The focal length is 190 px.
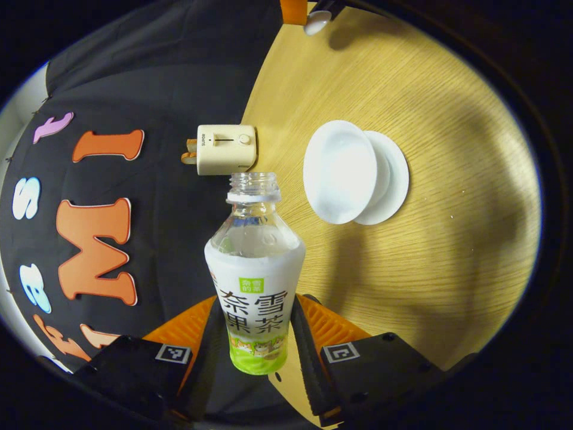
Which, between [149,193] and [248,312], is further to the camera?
[149,193]

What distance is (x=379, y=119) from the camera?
6.24 inches

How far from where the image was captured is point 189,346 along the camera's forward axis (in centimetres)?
6.5

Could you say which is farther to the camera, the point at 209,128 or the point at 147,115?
the point at 147,115

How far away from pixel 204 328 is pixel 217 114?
3.034ft

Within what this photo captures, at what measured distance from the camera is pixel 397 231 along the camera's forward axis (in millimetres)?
152

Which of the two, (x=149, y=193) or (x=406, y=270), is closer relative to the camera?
(x=406, y=270)

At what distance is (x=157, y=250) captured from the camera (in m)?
0.48

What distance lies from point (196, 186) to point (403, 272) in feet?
2.22

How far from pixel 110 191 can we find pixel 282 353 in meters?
0.73

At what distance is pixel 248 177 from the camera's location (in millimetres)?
95

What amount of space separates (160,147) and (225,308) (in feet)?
2.52

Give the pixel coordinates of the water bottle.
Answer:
(254, 280)

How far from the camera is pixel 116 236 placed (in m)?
0.42

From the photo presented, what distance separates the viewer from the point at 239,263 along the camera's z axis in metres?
0.09

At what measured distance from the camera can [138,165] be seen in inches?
20.83

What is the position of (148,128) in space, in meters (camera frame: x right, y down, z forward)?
(-0.566, -0.435, 0.575)

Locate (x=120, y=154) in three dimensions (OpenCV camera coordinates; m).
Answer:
(-0.626, -0.278, 0.494)
